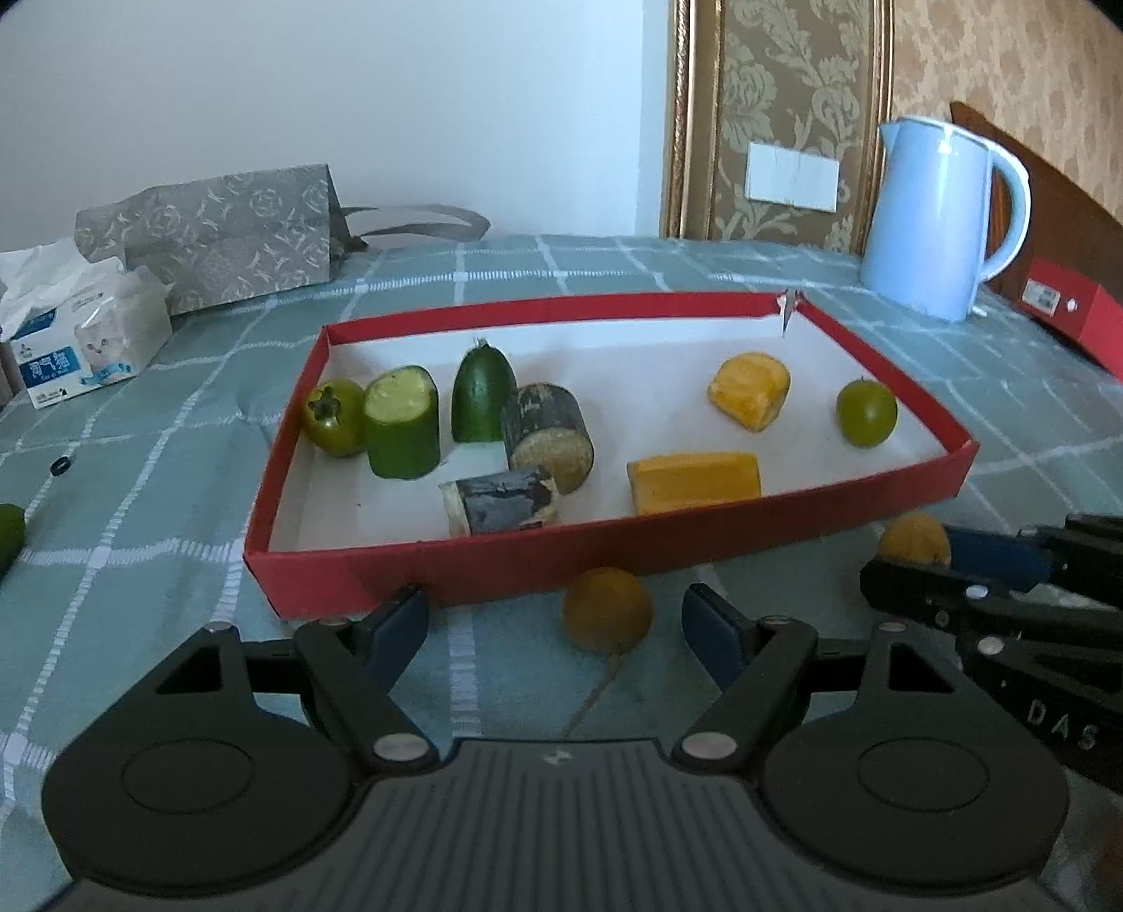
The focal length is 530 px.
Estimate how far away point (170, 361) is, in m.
0.34
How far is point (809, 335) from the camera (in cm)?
32.9
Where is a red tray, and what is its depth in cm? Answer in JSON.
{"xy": [321, 562], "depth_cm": 14.3}
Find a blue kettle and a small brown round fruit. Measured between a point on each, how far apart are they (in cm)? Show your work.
Blue kettle: pixel (926, 248), depth ~ 44.5 cm
Small brown round fruit: pixel (606, 609), depth ~ 14.9 cm
Offset in the image plane ~ 49.1 cm
Depth offset = 44.5 - 14.9 = 29.6 cm
Total distance = sqrt(offset in the image plane**2 + depth offset**2) = sqrt(49.1**2 + 29.6**2) = 57.3 cm
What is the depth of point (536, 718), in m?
0.14
